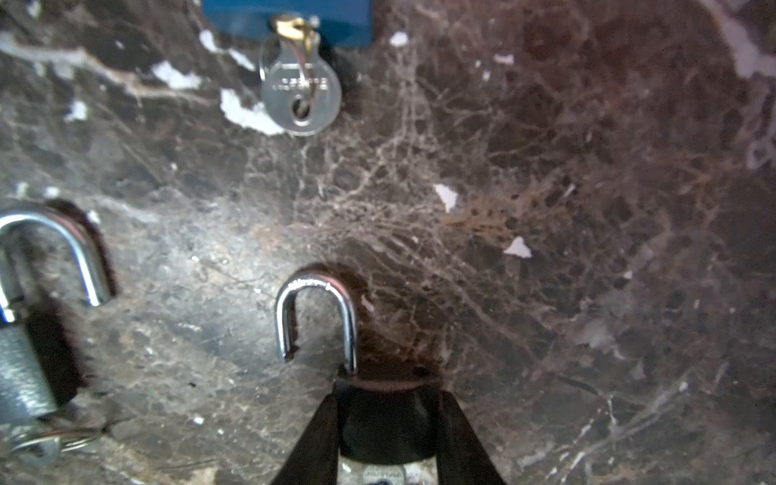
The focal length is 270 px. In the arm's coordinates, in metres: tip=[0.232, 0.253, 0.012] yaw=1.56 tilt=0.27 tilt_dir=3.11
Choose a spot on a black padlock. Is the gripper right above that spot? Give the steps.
Black padlock: pixel (386, 423)
Spot straight below the gripper: (382, 407)
Gap right in the image ≈ 0.002 m
Gap up in the image ≈ 0.004 m
Image right, in the arm's axes = (cos(yaw), sin(yaw)) = (cos(1.56), sin(1.56)) = (0.011, 1.000)
Image up, in the arm's axes = (-sin(yaw), cos(yaw)) = (-1.000, 0.011)
Move = gap right * image right + gap up * image up = 0.002 * (0.011, 1.000) + 0.004 * (-1.000, 0.011) = (-0.004, 0.002) m
Target = tip + move = (0.232, 0.253) + (-0.004, 0.002) = (0.228, 0.255) m
Distance to move = sqrt((-0.004)^2 + 0.002^2) = 0.004 m
Lined up (within 0.02 m)? 0.004 < 0.02, so yes
